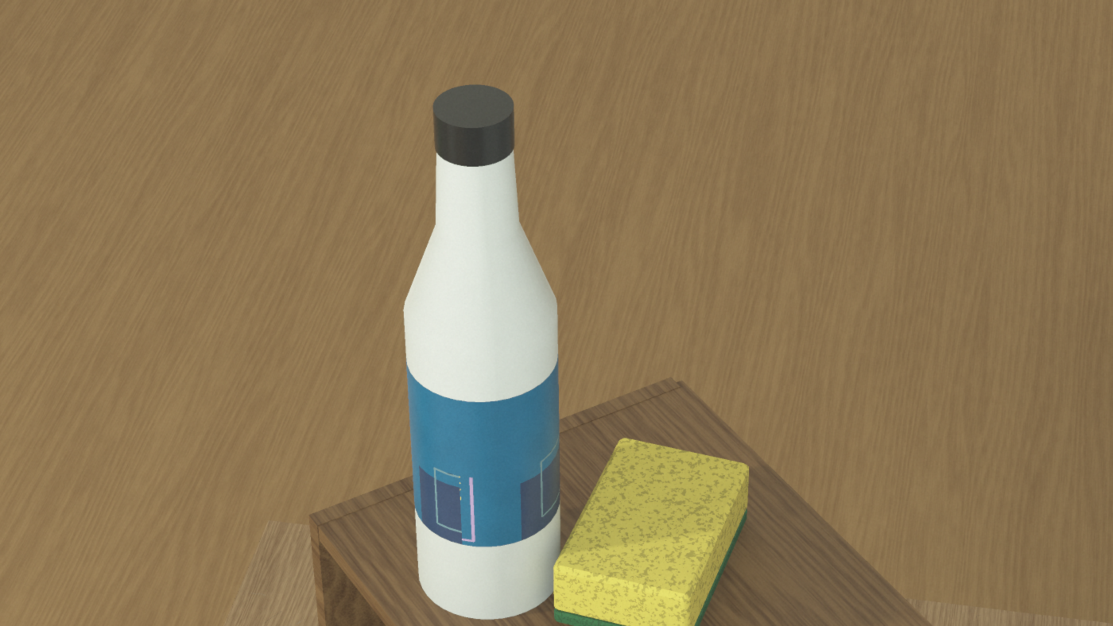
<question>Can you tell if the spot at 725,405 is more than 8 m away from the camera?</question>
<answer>nope</answer>
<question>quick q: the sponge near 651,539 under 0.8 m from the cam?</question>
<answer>nope</answer>
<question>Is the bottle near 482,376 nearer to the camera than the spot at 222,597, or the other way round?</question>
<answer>Looks like the bottle near 482,376.</answer>
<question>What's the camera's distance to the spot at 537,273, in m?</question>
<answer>1.010 m or so.</answer>
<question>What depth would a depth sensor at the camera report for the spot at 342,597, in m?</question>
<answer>Roughly 1.163 m from the viewpoint.</answer>
